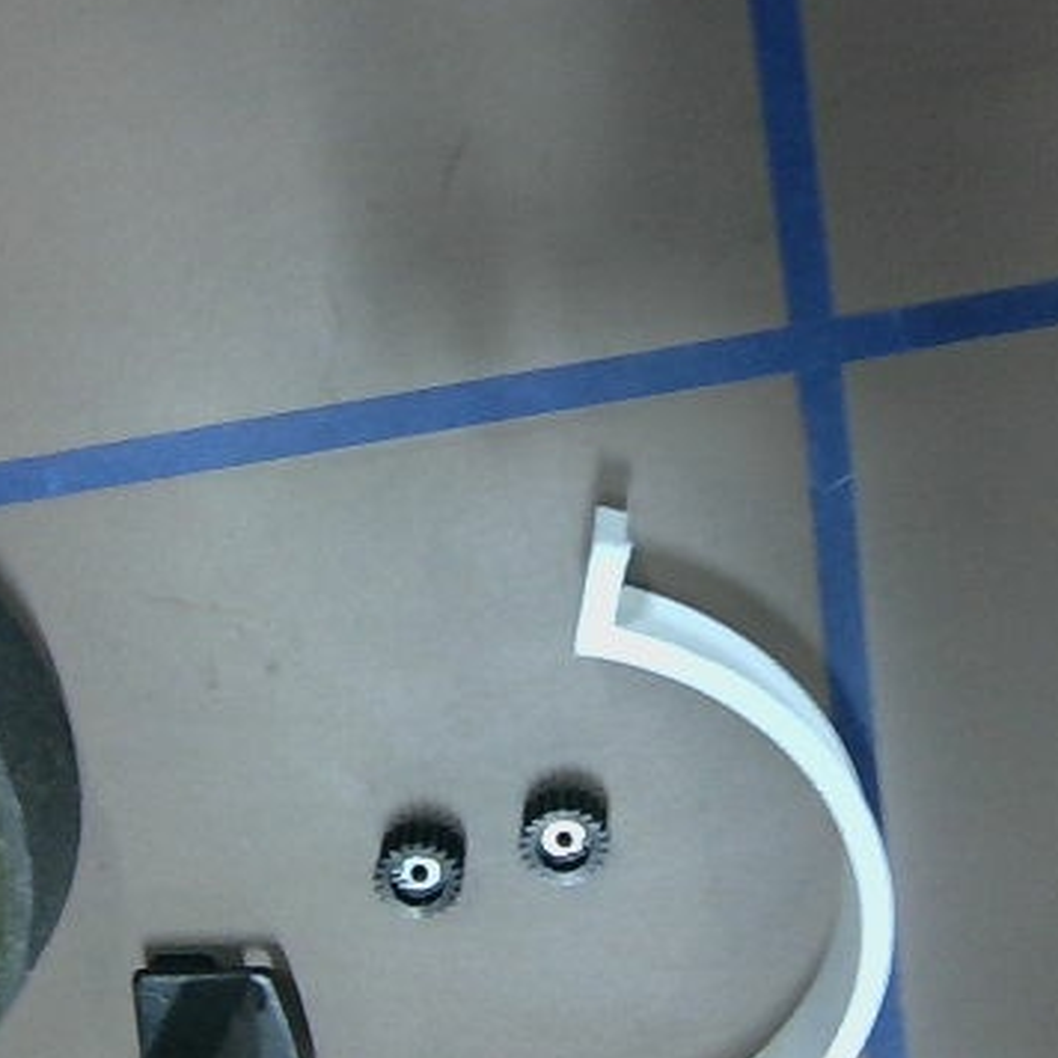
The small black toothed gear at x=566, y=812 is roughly 21mm across.
